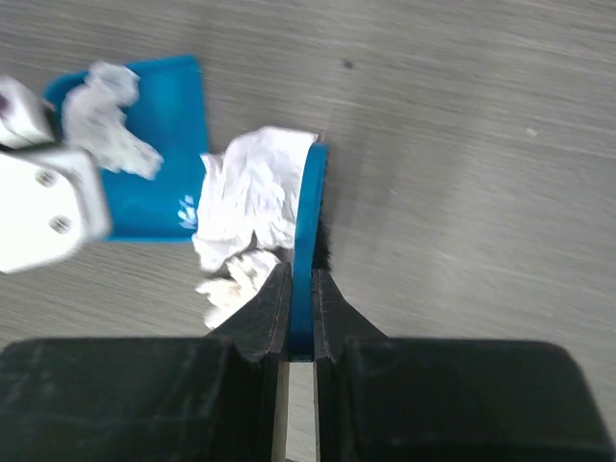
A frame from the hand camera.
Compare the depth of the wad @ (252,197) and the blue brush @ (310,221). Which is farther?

the wad

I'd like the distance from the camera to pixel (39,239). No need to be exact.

about 154 millimetres

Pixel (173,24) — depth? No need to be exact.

about 254 millimetres

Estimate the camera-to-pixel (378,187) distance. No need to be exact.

about 253 millimetres

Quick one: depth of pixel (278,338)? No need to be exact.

about 82 millimetres

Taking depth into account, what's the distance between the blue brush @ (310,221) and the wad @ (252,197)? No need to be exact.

about 125 millimetres

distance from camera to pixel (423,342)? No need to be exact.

about 35 millimetres

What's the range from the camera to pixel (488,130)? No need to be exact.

about 235 millimetres

